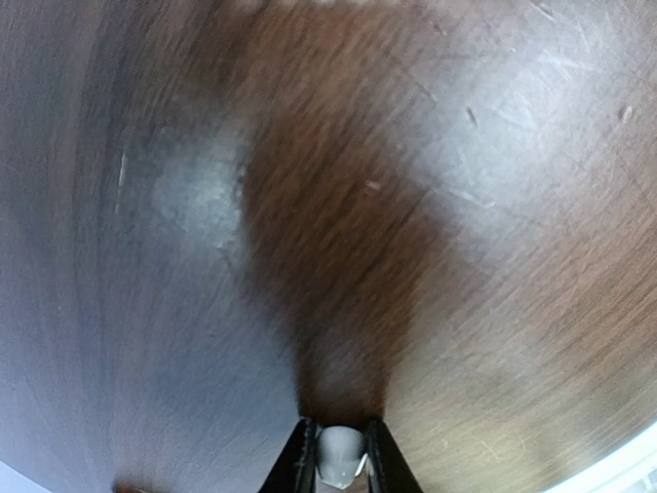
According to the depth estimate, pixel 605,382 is 8.6cm from the camera.
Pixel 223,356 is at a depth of 7.7cm.
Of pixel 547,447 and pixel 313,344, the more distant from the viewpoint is pixel 547,447.
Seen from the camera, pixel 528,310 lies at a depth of 6.7cm.
